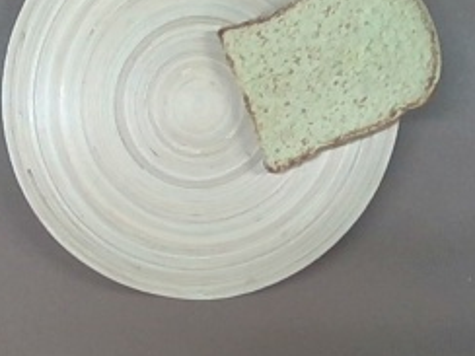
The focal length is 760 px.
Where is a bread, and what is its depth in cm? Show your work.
Pixel: (341, 61)
Edge pixels: (246, 101), (433, 24)
Size in the image = sqrt((433 - 246)^2 + (101 - 24)^2) = 202 px
Real size ≈ 14.1 cm
Depth = focal length * real size / size in the image = 760 * 14.1 / 202 = 53.0 cm
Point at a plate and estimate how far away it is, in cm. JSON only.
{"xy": [135, 152], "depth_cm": 60.7}
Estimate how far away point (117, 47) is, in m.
0.591
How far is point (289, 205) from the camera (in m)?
0.598
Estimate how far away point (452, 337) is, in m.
0.637
